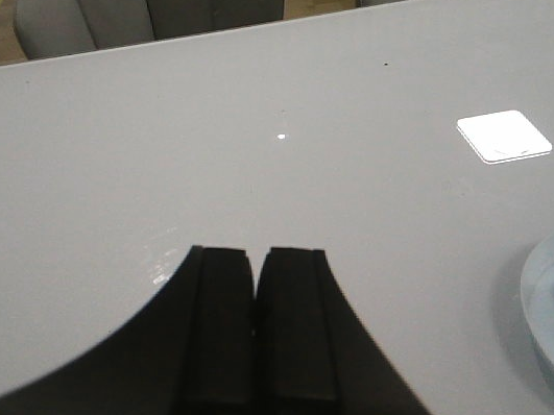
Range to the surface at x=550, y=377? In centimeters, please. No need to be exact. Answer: 36 centimeters
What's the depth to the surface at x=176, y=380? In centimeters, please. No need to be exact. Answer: 7 centimeters
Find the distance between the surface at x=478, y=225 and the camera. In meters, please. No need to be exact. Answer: 0.46 meters
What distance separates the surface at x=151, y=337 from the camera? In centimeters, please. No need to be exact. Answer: 8 centimeters
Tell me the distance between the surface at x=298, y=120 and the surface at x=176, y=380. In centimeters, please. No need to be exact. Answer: 54 centimeters
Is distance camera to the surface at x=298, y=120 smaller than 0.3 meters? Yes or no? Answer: No
